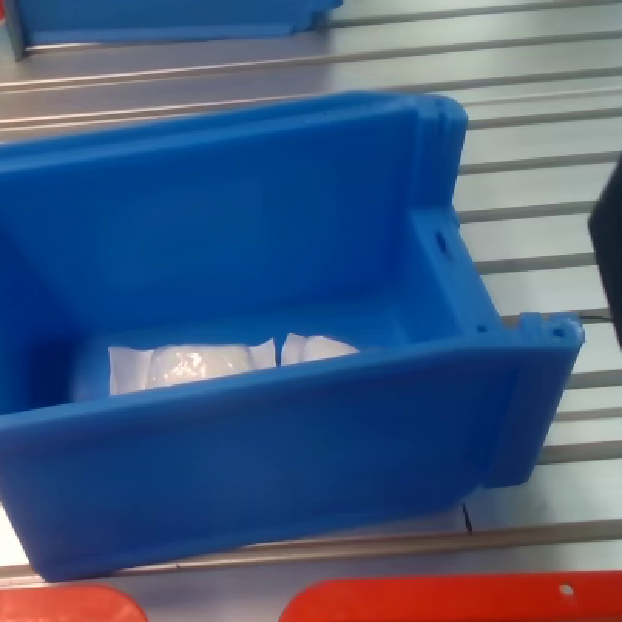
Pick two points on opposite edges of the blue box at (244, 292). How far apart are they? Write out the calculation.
Physical size ≈ 18.8 cm
Edges: (218, 114), (281, 537)
Apparent size = √((281 - 218)² + (537 - 114)²) = 428 px
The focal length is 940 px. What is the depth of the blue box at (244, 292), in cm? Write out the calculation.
Depth = focal length × physical size / apparent size = 940 × 18.8 / 428 = 41.3 cm
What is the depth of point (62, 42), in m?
0.668
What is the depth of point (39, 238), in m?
0.440
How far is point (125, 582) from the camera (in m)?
0.411
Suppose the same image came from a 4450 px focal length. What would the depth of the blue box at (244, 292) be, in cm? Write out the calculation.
Depth = focal length × physical size / apparent size = 4450 × 18.8 / 428 = 195.5 cm
